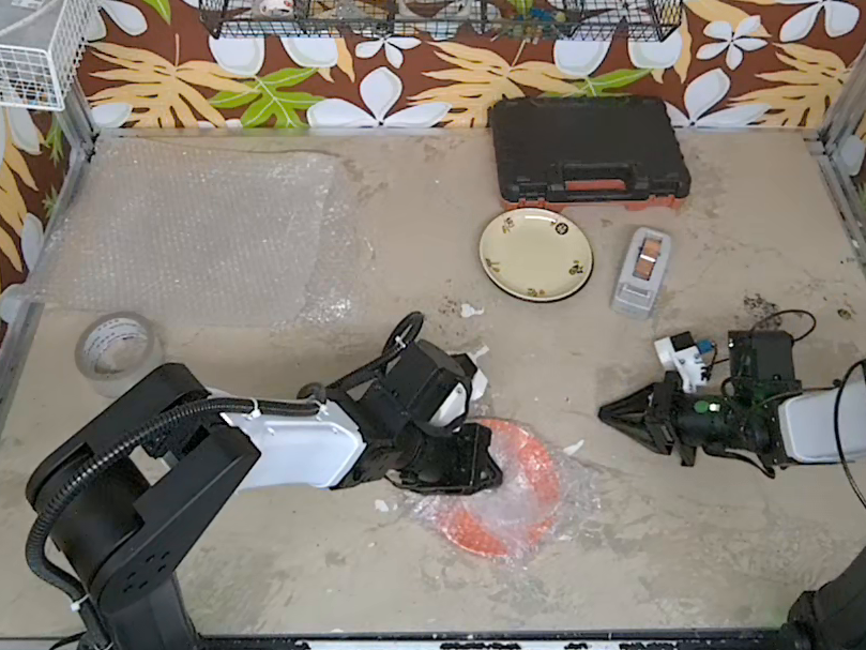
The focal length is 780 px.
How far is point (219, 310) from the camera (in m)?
1.009
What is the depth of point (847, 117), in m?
1.225
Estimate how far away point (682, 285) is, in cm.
105.0
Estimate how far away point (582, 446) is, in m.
0.918
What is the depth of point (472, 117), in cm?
125.1
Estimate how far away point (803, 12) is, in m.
1.097
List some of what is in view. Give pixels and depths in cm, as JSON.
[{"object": "grey tape dispenser", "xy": [636, 291], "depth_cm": 101.5}, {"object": "black tool case", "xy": [548, 149], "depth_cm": 117.8}]
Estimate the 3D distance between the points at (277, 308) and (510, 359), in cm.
30.0
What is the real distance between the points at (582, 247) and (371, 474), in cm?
49.0
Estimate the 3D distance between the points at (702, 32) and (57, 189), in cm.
99.2
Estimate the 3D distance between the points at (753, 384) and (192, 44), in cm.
86.3
